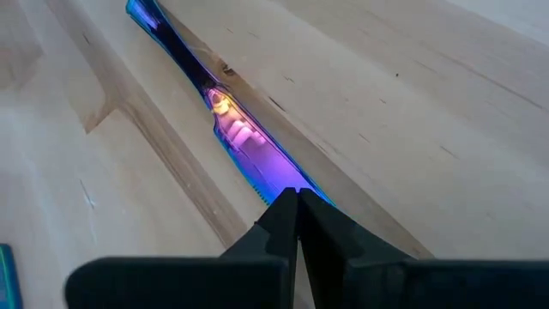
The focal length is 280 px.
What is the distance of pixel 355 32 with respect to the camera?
5.16 inches

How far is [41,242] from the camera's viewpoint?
5.88 inches

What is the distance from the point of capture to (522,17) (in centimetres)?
10.8

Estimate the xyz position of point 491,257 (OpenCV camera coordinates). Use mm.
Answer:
(68, 32, 87)

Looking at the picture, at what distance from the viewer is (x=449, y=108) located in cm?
10.6

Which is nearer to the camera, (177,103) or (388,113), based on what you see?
(388,113)

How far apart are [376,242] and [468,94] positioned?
7.7 cm

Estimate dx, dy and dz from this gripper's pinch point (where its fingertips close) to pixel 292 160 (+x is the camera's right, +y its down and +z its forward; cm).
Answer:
(-0.3, -1.6, 0.8)

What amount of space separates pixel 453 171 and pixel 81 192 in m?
0.179

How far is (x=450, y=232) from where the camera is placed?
0.305 ft

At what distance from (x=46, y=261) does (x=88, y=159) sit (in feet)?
0.184

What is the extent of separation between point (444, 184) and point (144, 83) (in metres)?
0.162

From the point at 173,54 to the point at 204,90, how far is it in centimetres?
3.5

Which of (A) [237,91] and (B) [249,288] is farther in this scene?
(A) [237,91]

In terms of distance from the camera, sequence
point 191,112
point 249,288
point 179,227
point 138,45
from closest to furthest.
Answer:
point 249,288, point 179,227, point 191,112, point 138,45

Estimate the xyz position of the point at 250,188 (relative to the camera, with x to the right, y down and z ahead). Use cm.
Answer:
(-1.1, 1.5, 12.2)

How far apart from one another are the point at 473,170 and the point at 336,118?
0.053 m

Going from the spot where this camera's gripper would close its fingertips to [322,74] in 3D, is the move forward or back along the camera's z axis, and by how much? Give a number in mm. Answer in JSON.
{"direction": "forward", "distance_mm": 20}

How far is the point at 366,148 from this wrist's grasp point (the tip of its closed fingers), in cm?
3.3

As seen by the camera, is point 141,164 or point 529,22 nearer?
point 529,22

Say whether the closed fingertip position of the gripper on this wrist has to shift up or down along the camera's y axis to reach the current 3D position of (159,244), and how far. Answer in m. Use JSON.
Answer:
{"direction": "down", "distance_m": 0.022}

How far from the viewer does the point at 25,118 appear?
0.188 m

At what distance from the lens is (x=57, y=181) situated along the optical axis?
0.161 m

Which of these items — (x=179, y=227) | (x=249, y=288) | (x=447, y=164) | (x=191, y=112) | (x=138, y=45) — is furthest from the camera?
(x=138, y=45)

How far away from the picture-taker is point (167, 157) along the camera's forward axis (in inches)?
5.59

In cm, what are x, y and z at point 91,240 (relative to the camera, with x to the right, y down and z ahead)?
(-9.2, 4.3, 13.9)

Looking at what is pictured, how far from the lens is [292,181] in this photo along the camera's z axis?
0.114 meters
